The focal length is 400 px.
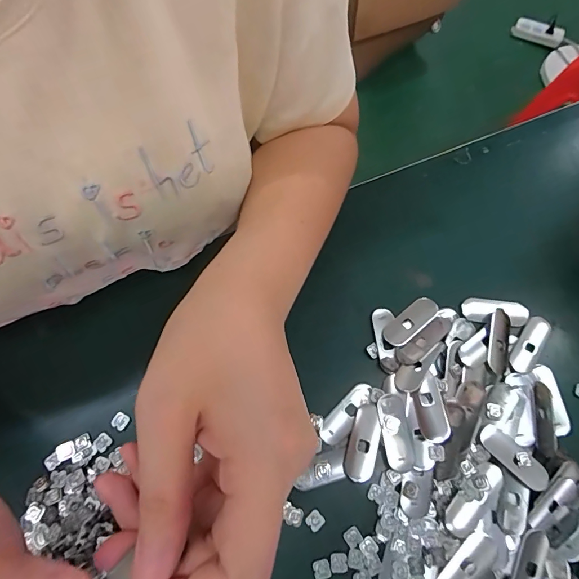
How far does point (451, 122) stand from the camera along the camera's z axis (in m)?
1.569

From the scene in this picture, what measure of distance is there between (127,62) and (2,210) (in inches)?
3.57

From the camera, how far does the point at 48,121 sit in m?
0.178

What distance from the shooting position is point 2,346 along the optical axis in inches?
11.69

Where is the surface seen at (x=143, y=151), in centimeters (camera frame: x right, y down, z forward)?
(-7.3, -6.9, 20.0)

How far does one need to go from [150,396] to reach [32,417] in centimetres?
19.4

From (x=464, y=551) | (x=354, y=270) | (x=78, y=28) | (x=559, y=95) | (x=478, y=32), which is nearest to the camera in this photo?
(x=78, y=28)

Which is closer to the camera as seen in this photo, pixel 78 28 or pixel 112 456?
pixel 78 28

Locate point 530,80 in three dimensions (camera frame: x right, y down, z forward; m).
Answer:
(0.825, -0.714, 1.379)

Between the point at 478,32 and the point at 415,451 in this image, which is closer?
the point at 415,451

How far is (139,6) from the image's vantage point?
16.7 centimetres

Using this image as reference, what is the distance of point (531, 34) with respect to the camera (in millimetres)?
1380

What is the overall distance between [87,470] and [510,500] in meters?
0.275

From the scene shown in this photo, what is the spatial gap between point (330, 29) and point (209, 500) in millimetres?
261

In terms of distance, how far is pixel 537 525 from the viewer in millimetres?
257

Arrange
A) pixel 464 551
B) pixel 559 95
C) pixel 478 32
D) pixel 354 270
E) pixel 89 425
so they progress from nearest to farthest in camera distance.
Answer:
pixel 464 551 < pixel 89 425 < pixel 354 270 < pixel 559 95 < pixel 478 32

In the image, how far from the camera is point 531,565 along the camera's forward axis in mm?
246

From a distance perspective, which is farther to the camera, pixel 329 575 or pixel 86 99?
pixel 329 575

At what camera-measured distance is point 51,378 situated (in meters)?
0.295

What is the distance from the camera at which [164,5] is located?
17.2cm

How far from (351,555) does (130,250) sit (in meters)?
0.234

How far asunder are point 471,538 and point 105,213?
0.944 feet

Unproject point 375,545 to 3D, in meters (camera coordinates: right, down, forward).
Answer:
(0.054, 0.161, 0.254)
